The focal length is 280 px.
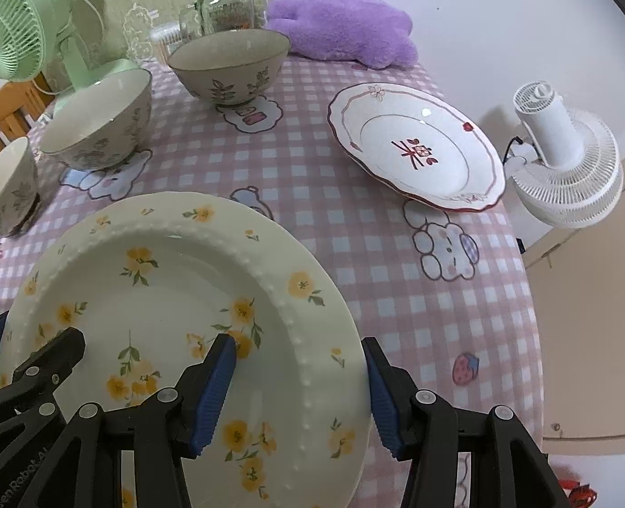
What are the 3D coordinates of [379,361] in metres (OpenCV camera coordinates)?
(0.025, 0.039, 0.095)

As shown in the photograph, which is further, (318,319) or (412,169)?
(412,169)

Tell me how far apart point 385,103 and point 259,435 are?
0.30 m

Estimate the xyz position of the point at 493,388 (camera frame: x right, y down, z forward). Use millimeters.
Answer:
(137, 96, 156)

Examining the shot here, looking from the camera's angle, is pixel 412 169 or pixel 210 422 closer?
pixel 210 422

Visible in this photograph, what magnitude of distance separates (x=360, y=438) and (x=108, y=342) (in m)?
0.14

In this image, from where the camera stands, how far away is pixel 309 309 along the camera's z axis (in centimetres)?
10.7

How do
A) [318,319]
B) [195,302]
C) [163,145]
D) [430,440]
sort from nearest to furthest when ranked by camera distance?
1. [430,440]
2. [318,319]
3. [195,302]
4. [163,145]

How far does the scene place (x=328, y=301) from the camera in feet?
0.36

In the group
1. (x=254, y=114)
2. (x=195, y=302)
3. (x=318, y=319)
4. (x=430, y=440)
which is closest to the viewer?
(x=430, y=440)

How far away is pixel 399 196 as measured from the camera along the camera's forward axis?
8.79 inches

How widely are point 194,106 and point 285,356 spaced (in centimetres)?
29.3

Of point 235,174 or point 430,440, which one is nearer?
point 430,440

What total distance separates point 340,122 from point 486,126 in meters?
0.55

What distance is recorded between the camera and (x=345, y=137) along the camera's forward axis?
206 mm

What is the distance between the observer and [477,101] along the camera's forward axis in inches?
18.49

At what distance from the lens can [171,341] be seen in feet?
0.40

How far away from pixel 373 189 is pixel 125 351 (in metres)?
0.21

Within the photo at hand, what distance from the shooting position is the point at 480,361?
165mm

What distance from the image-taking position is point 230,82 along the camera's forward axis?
20.6 centimetres

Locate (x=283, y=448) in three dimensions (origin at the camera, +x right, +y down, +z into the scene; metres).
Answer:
(-0.010, 0.077, 0.090)

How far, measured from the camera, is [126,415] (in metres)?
0.06
